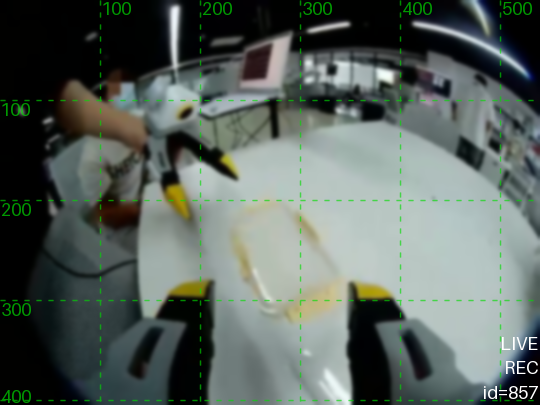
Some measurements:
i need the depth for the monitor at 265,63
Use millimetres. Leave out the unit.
511
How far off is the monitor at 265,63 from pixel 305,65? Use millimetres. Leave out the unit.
4969
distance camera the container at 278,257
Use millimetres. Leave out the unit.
235
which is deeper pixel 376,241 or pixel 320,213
pixel 320,213
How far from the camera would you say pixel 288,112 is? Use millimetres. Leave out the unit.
3933
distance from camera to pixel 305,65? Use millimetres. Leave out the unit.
3929
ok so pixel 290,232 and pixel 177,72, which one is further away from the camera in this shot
pixel 177,72
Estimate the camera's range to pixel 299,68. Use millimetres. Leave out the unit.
4059
